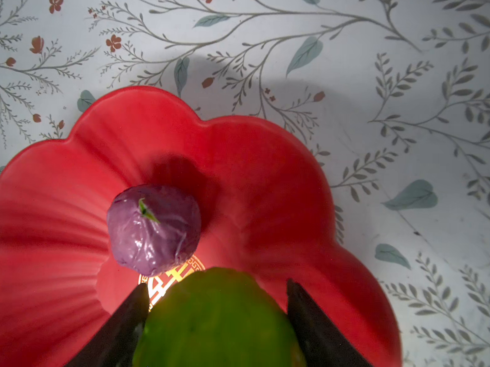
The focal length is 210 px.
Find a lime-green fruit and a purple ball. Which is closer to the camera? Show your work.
Lime-green fruit: pixel (217, 323), depth ≈ 6.8 cm
Purple ball: pixel (153, 215), depth ≈ 11.4 cm
Compare the depths: 6.8 < 11.4
Closer to the camera: lime-green fruit
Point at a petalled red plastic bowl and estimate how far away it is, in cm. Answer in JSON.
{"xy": [47, 286], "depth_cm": 16.0}
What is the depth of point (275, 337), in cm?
7.0
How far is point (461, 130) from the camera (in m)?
0.135
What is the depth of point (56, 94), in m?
0.191
